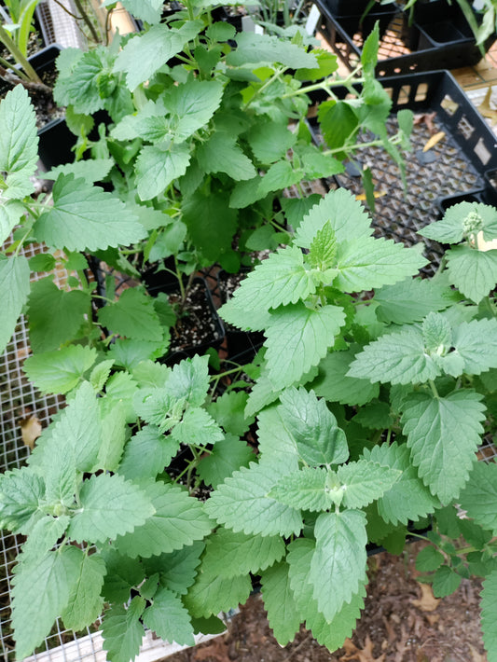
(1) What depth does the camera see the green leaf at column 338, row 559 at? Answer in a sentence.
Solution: It's about 39.7 cm away.
